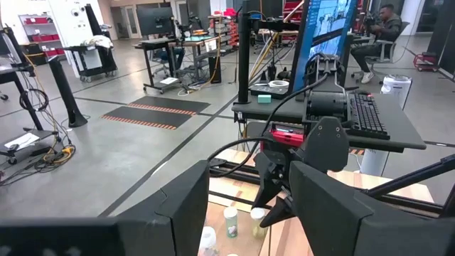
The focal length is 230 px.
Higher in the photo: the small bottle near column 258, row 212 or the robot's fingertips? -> The robot's fingertips.
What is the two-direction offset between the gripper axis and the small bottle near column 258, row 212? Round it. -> Right 5 cm, then down 25 cm.
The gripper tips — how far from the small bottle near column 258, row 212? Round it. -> 38 cm.
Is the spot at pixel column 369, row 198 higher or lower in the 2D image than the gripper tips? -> Lower.
